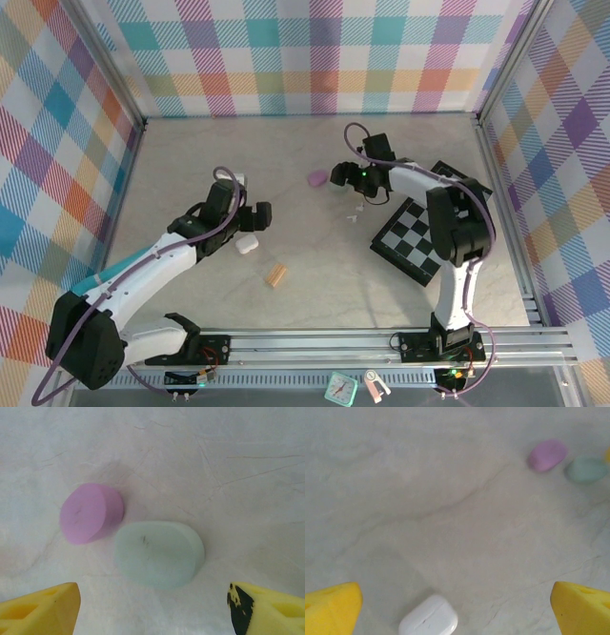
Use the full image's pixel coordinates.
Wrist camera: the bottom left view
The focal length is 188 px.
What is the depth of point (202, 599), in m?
0.123
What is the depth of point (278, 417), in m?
0.095
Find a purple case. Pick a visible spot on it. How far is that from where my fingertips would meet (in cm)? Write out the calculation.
Where the fingertips would meet: at (153, 591), depth ≈ 9.3 cm
Purple case: at (90, 512), depth ≈ 13.8 cm
Forward = object depth - fingertip depth = 13.8 - 9.3 = 4.5 cm
Right of the fingertips ≈ -4.5 cm
Down from the fingertips ≈ -4.2 cm
Distance = √(forward² + right² + down²) = √(4.5² + (-4.5)² + (-4.2)²) = 7.6 cm
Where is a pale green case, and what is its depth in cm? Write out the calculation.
Location: (160, 553)
Edge pixels: (159, 520), (159, 588)
Apparent size = 588 - 520 = 68 px
True size ≈ 4.1 cm
Depth = focal length × true size / apparent size = 188 × 4.1 / 68 = 11.3 cm
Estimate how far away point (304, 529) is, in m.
0.092
